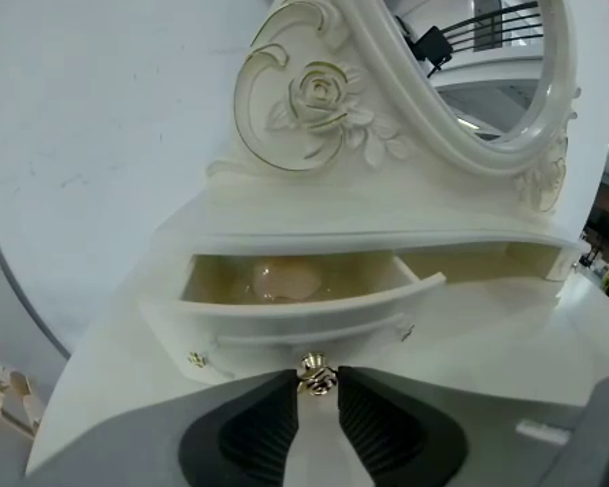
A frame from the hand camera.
Q: Could you estimate how far the point at [464, 361] is from the camera? (in cm)
A: 13.7 cm.
Q: Checking: how far is the drawer at [303, 309] from my camera right now? (in cm)
A: 8.4 cm.
Q: Any idea how far the point at [156, 278] is from the point at [386, 151]? (in cm)
A: 32.6 cm.
